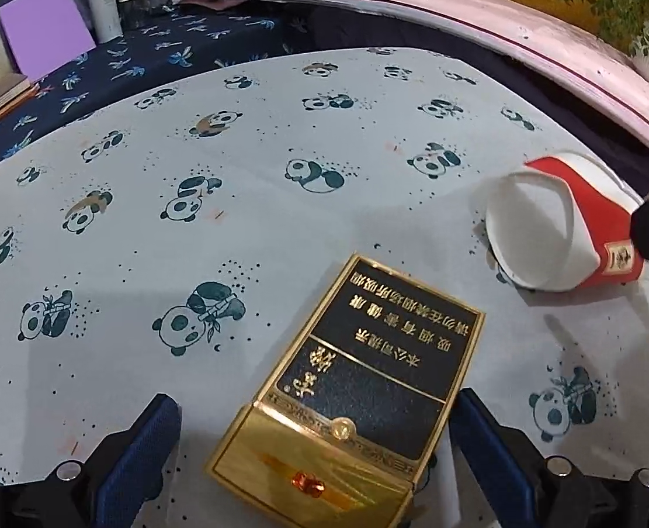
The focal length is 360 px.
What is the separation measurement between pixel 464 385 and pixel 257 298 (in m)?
0.085

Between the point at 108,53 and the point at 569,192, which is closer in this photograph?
the point at 569,192

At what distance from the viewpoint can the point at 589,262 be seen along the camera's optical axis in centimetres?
11.1

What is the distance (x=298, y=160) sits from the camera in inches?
7.68

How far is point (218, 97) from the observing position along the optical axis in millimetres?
251

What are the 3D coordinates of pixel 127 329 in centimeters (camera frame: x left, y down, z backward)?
(8.0, 2.5, -12.9)

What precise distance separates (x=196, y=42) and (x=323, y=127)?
1.375ft

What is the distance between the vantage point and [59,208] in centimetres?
17.9

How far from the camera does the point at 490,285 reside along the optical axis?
14.5cm

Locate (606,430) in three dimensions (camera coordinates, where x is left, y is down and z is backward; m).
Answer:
(-0.117, 0.065, -0.102)

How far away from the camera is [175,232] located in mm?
162

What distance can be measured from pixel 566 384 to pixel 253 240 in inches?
5.85

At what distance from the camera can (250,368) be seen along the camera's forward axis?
4.75 inches

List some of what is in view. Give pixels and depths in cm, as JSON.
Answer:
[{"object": "cup", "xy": [562, 228], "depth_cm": 11.5}]

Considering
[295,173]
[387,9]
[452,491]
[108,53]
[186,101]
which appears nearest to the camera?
[452,491]

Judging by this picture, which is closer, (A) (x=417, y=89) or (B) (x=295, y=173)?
(B) (x=295, y=173)

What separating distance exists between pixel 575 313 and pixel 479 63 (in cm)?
48.5

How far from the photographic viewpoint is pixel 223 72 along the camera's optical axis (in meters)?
0.289
